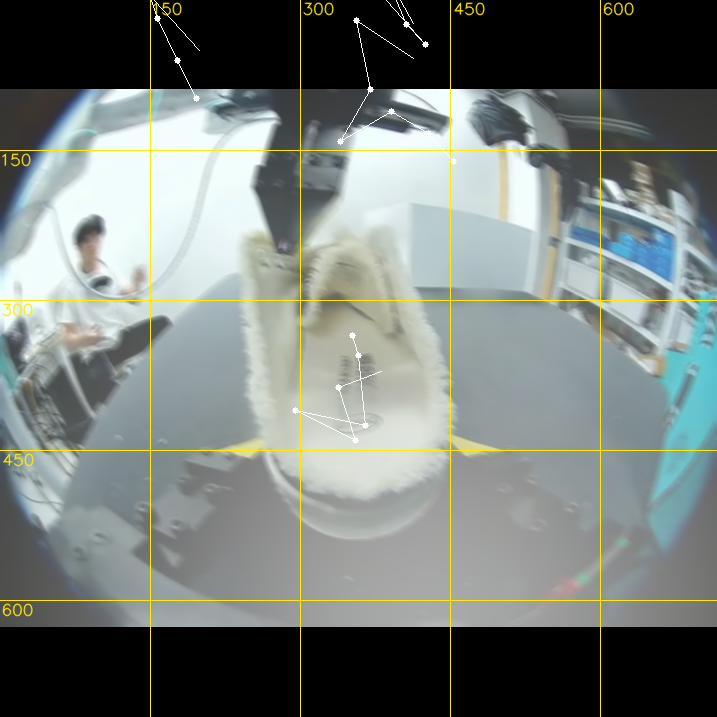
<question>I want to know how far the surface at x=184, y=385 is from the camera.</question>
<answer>~152 mm</answer>
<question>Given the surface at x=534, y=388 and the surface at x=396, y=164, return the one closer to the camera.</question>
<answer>the surface at x=534, y=388</answer>
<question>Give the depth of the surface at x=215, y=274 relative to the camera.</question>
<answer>~1272 mm</answer>
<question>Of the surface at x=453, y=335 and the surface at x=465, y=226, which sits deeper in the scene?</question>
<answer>the surface at x=465, y=226</answer>
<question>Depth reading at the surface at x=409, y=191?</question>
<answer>~1234 mm</answer>
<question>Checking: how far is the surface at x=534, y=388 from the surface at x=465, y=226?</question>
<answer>~301 mm</answer>
